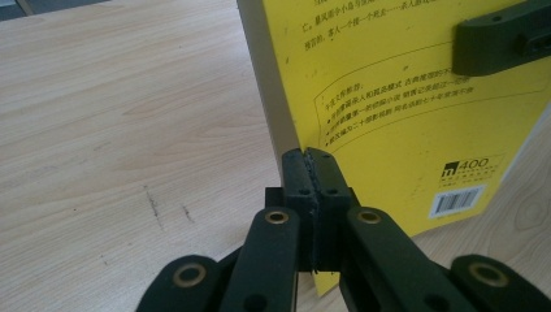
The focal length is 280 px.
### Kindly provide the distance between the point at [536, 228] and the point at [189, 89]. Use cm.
36.4 cm

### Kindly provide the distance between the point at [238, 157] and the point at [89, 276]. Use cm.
14.1 cm

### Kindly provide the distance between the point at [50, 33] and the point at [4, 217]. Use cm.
21.3 cm

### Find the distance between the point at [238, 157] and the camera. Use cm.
25.8 cm

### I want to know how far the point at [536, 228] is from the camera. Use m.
0.265 m

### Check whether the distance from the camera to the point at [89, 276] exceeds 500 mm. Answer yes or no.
no

